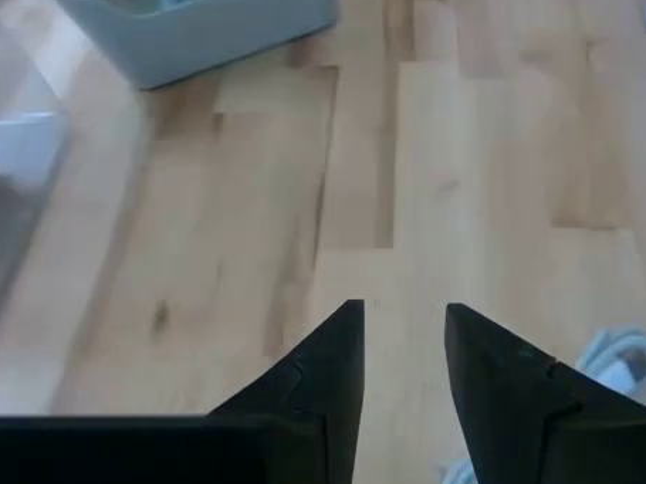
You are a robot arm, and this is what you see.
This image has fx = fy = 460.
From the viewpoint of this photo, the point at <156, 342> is 0.255 meters away.
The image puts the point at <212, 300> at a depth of 0.261 meters.
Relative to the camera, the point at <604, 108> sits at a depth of 0.278 meters.
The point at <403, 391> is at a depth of 0.217 meters.
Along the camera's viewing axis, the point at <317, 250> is 0.265 meters out.
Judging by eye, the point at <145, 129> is 0.341 meters from the camera.
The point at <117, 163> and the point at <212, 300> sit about 0.136 meters from each other.
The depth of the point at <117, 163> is 0.329 meters.
